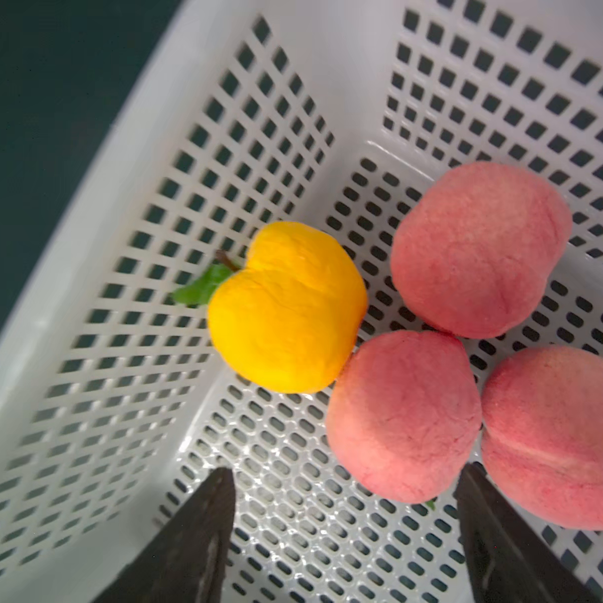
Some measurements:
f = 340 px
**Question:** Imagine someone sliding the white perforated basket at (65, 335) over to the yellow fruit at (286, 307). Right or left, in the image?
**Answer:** Right.

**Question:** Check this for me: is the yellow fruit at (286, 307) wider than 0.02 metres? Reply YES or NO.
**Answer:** YES.

